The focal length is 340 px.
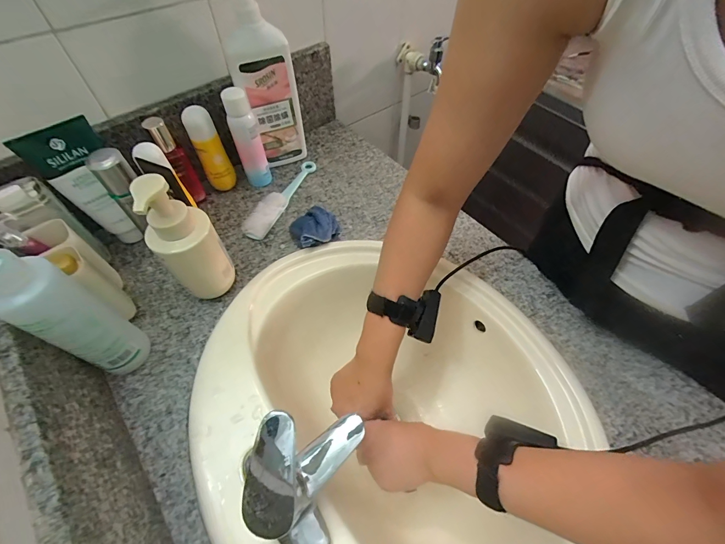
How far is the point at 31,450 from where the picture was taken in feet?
0.873

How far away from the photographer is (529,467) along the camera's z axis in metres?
0.294

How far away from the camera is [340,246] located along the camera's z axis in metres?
0.548

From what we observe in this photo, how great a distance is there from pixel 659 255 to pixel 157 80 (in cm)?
75.0

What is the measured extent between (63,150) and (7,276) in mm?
227

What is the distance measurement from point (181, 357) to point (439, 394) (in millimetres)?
391

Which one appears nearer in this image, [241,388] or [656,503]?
[656,503]

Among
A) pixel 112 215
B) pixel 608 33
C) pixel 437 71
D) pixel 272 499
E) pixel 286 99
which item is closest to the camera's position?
pixel 608 33

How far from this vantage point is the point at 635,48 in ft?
0.670

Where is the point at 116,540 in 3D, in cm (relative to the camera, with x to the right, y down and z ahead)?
(-20.1, 22.0, 27.8)

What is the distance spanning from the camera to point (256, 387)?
1.398ft

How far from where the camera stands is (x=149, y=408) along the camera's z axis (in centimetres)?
42.4

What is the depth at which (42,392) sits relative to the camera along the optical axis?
0.310 metres

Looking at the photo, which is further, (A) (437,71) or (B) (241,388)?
(A) (437,71)

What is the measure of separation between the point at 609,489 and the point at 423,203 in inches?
11.61

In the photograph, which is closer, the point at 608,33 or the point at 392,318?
the point at 608,33

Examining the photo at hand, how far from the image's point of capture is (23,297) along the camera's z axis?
0.306m

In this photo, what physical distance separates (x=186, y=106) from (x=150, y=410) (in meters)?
0.441

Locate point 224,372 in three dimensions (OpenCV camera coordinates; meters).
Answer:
(-0.177, 0.130, 0.437)

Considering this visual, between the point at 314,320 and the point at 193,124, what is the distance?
0.354m

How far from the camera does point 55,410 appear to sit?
1.016ft

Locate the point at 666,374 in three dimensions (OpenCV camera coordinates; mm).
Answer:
(401, 135, 447)

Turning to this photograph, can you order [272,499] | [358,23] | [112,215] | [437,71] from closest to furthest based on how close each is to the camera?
[272,499] → [112,215] → [358,23] → [437,71]
